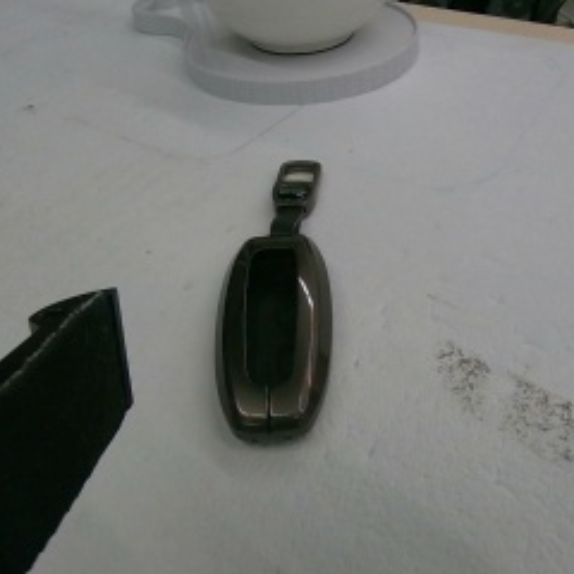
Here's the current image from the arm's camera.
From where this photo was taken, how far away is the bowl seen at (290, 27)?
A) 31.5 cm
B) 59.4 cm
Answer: A) 31.5 cm
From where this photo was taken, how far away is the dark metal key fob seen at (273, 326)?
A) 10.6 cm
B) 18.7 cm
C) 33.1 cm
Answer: B) 18.7 cm
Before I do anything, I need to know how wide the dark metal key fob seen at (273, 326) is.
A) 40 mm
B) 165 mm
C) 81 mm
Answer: A) 40 mm
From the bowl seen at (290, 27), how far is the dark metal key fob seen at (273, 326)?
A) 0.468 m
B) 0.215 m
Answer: B) 0.215 m
